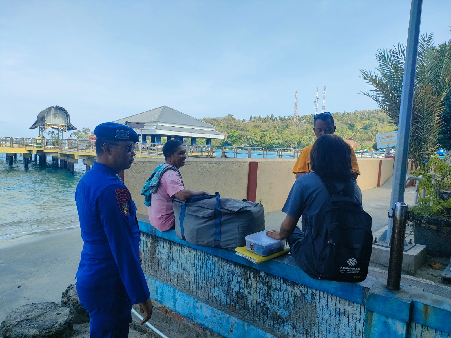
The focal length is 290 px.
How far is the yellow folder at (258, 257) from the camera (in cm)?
205.9
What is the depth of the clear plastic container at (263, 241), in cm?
206.1
